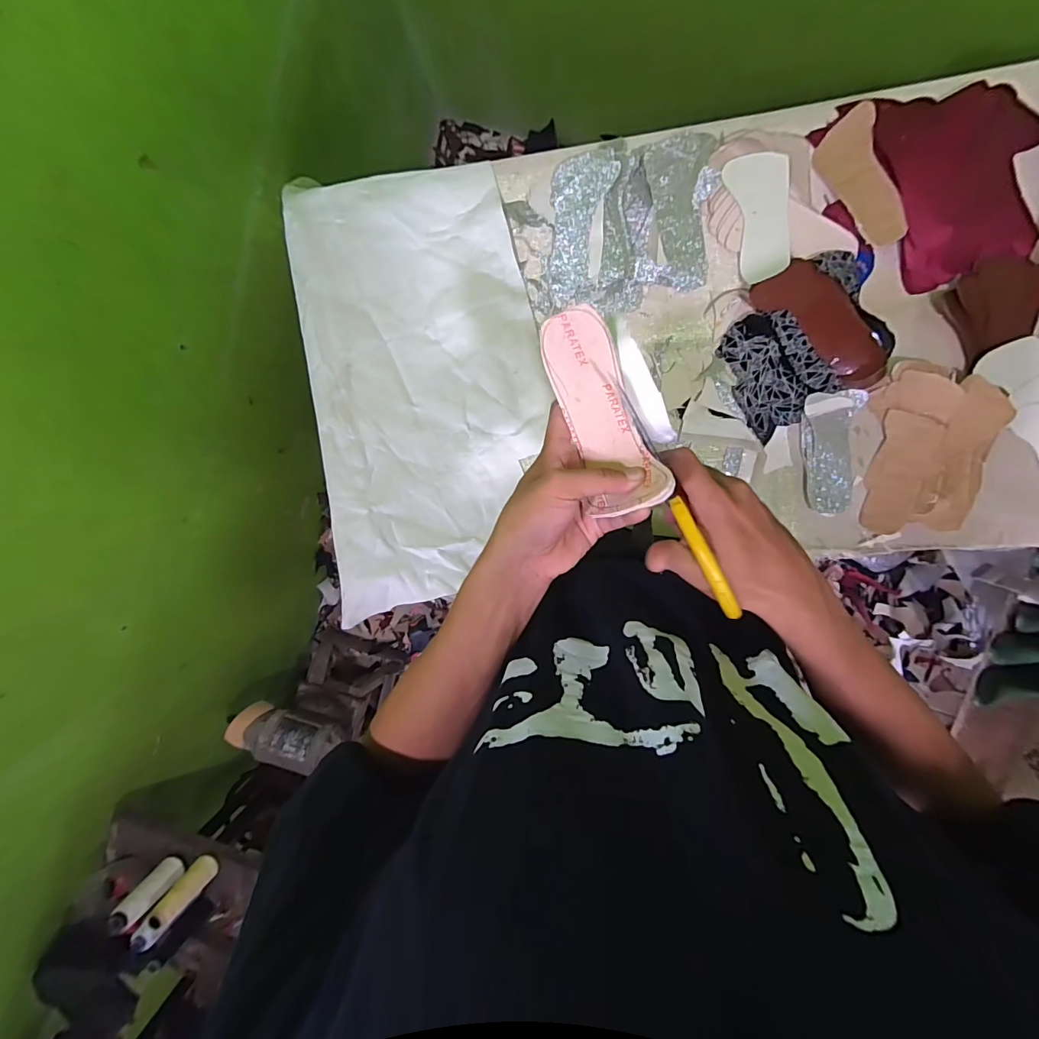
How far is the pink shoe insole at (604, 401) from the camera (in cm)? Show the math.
Opposite edges: (573, 308), (636, 511)
Real size ≈ 15.1 cm
Size in pixels = √((636 − 573)² + (511 − 308)²) = 213 px
Focal length ≈ 440 px
Distance = focal length × real size ÷ size in pixels = 440 × 15.1 ÷ 213 = 31.2 cm
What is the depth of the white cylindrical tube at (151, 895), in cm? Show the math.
Opposite edges: (179, 857), (111, 932)
Real size ≈ 18.2 cm
Size in pixels = √((179 − 111)² + (932 − 857)²) = 101 px
Distance = focal length × real size ÷ size in pixels = 440 × 18.2 ÷ 101 = 79.3 cm
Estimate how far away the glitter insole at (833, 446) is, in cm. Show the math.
Opposite edges: (841, 390), (823, 515)
Real size ≈ 18.0 cm
Size in pixels = √((841 − 823)² + (515 − 390)²) = 126 px
Distance = focal length × real size ÷ size in pixels = 440 × 18.0 ÷ 126 = 62.9 cm
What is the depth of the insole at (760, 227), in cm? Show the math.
Opposite edges: (753, 153), (755, 284)
Real size ≈ 17.2 cm
Size in pixels = √((755 − 753)² + (284 − 153)²) = 131 px
Distance = focal length × real size ÷ size in pixels = 440 × 17.2 ÷ 131 = 57.8 cm
